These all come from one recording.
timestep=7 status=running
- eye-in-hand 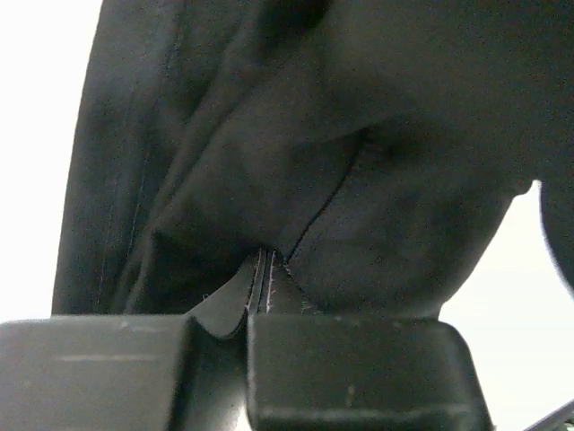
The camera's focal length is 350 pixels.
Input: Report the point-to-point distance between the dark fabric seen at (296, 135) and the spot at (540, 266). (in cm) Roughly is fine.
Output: 22 cm
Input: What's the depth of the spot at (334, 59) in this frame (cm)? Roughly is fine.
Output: 13 cm
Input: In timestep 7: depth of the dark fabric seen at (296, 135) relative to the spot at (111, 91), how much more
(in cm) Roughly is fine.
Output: 2 cm
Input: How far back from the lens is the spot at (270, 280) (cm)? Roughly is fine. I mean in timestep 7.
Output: 11 cm
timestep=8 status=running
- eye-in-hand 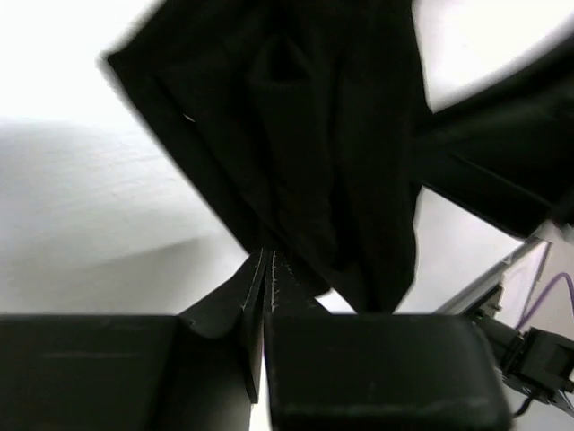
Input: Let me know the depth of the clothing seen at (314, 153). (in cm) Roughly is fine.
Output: 18 cm
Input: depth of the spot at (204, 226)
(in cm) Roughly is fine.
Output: 19 cm
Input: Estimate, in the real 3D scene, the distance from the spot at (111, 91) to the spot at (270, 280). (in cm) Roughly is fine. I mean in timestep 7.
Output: 8 cm
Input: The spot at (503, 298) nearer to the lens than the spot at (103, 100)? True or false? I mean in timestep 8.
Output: false
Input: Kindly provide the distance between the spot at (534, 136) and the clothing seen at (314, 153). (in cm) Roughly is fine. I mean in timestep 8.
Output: 10 cm
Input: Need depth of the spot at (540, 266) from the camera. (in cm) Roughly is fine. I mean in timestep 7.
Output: 25 cm
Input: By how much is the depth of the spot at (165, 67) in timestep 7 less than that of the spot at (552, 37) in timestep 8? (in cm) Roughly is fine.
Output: 26 cm
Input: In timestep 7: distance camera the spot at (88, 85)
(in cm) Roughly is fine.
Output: 10 cm
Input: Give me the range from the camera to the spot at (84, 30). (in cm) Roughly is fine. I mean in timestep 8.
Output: 13 cm
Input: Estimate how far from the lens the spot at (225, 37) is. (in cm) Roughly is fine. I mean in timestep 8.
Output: 15 cm
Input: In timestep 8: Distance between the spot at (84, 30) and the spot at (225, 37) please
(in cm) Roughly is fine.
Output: 5 cm
